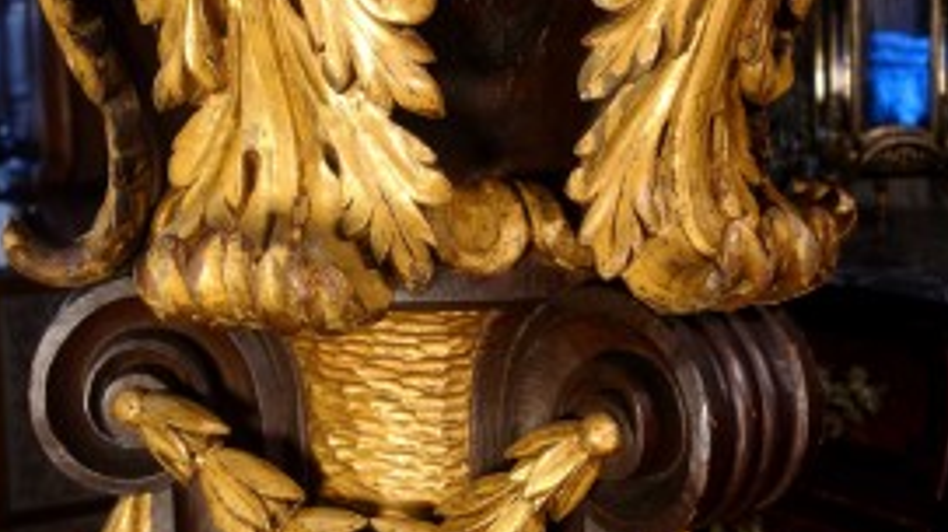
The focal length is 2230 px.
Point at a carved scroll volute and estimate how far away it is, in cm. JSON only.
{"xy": [669, 404], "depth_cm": 87.0}
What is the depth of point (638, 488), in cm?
89.4
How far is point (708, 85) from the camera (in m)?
0.850
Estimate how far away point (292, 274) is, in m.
0.814
